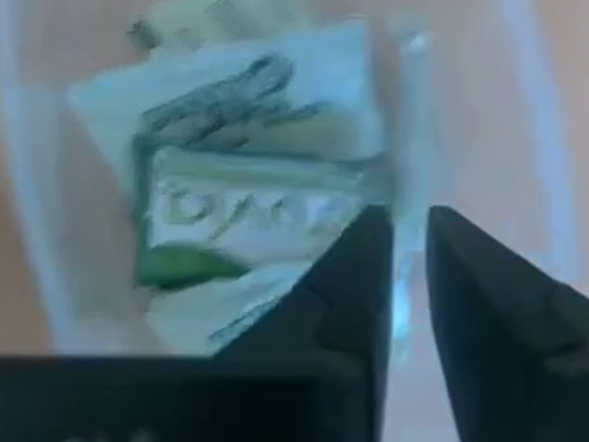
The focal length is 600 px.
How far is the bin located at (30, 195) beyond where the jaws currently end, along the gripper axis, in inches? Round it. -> Around 1 in.
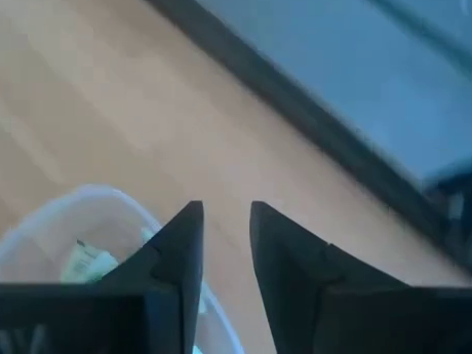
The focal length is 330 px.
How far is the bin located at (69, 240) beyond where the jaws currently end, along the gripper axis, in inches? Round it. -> Around 4 in.
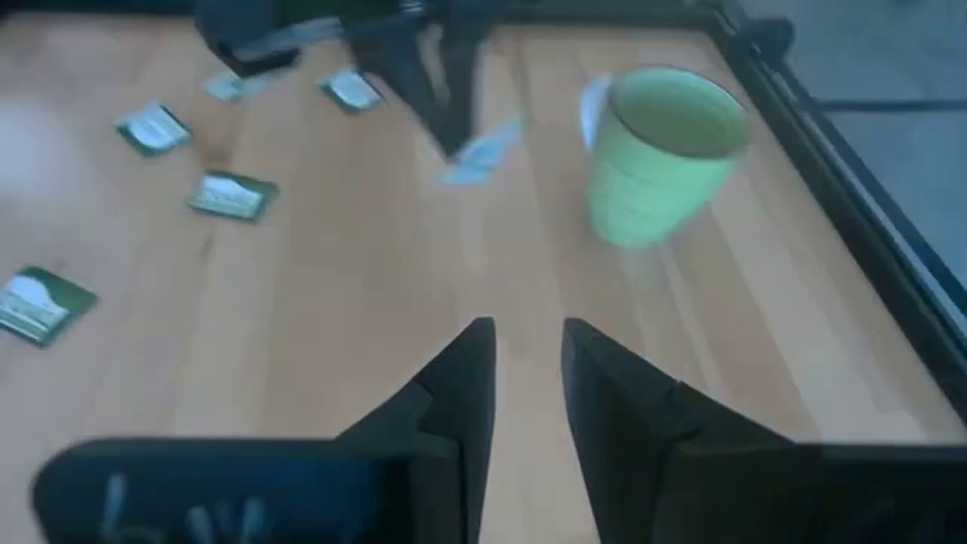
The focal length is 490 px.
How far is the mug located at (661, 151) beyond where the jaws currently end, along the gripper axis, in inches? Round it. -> Around 7 in.
